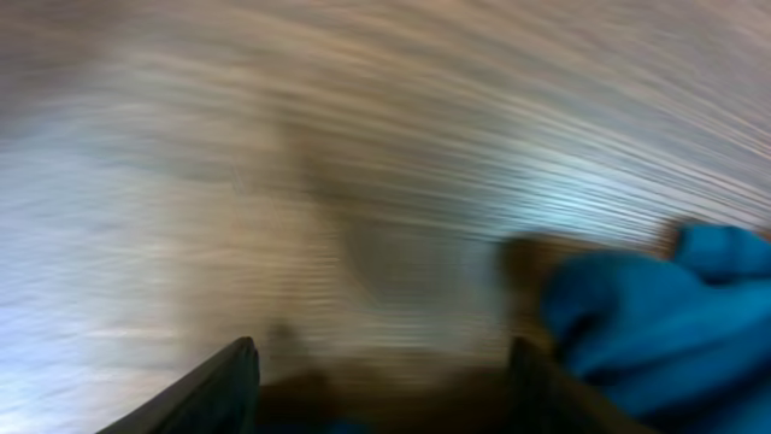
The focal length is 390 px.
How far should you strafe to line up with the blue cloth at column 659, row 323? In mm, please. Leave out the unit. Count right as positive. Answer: +99
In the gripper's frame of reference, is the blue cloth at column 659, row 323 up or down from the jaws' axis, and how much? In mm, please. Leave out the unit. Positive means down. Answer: +23
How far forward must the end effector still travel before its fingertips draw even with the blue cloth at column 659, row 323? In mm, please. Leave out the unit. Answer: 38
